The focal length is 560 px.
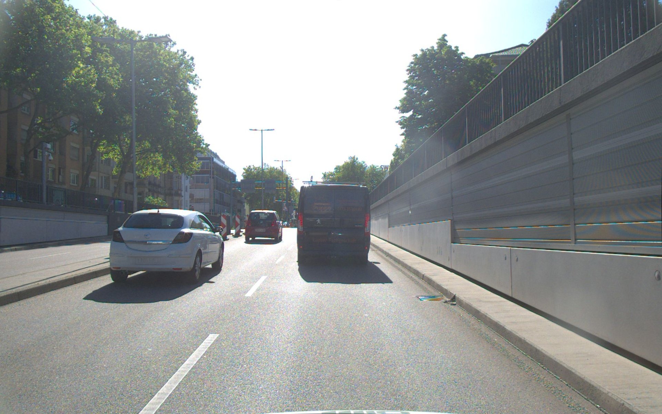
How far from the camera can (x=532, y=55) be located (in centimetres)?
841

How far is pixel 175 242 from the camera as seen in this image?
1020 cm

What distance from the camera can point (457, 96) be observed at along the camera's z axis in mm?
44007

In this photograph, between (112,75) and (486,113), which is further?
(112,75)

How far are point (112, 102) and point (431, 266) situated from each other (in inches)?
1327

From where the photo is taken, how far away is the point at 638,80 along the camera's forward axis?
16.9 ft

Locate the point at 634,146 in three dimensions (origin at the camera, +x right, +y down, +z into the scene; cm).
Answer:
(285, -52, 532)

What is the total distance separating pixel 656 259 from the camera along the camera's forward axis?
4.82 m

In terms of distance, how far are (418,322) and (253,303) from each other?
279 cm

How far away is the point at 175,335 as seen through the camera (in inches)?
261

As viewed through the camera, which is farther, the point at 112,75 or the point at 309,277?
the point at 112,75

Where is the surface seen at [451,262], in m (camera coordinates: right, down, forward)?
(2.61, 1.27, 12.69)

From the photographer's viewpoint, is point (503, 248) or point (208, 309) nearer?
point (208, 309)

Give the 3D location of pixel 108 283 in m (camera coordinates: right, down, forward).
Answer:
(-4.24, 1.42, 10.37)

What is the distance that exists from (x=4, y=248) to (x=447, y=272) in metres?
20.4

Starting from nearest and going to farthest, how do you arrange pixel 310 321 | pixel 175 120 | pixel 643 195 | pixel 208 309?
1. pixel 643 195
2. pixel 310 321
3. pixel 208 309
4. pixel 175 120

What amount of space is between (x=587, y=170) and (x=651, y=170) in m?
1.22

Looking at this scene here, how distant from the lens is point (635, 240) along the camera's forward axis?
5.27 meters

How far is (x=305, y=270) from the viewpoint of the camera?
14.2 meters

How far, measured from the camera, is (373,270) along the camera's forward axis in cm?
1415

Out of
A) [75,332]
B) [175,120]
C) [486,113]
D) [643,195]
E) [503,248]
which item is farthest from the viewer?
[175,120]

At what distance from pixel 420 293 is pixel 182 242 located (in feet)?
14.6

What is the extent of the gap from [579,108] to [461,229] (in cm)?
571
